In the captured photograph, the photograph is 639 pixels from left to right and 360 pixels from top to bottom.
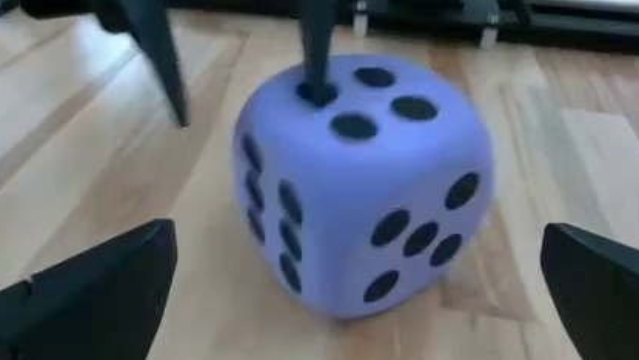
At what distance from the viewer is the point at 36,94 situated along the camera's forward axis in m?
0.325

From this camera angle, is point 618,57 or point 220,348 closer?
point 220,348

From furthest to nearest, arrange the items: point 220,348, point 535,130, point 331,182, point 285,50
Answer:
1. point 285,50
2. point 535,130
3. point 220,348
4. point 331,182

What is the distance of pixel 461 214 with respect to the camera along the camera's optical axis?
186mm

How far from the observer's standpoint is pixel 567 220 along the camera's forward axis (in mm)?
256

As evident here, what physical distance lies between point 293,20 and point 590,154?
0.267 m

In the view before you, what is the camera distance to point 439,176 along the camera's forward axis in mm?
165

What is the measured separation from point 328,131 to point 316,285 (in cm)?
5.6

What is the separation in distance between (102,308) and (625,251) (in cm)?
9.0

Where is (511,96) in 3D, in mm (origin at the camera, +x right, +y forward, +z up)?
(136, 354, 60)

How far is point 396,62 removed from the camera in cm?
19.9

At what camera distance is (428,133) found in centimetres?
16.6

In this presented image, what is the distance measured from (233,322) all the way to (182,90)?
0.305ft

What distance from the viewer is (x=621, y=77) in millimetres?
386

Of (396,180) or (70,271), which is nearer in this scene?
(70,271)

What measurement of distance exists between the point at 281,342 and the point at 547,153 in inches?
7.93

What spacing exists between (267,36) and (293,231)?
28.0cm

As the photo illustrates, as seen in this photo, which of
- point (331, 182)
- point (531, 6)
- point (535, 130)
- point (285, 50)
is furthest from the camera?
point (531, 6)

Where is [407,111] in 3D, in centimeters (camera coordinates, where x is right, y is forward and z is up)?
(3.0, 17.4, 2.4)

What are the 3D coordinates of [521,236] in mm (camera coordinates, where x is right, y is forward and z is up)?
(98, 247, -27)

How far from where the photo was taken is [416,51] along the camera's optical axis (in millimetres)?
404

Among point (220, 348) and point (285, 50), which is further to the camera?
point (285, 50)

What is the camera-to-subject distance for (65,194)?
9.94 inches
